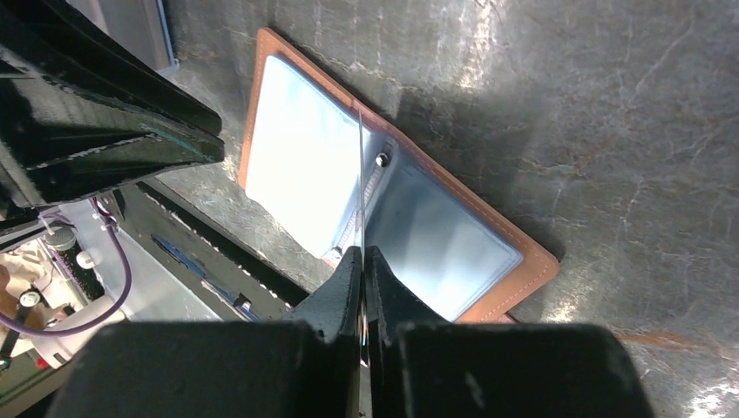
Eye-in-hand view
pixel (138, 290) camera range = 0.64 meters.
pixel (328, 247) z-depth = 0.21 meters.
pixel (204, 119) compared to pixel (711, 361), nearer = Pixel (711, 361).
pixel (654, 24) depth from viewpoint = 0.09 meters.
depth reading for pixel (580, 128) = 0.11 meters.
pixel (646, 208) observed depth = 0.11 meters.
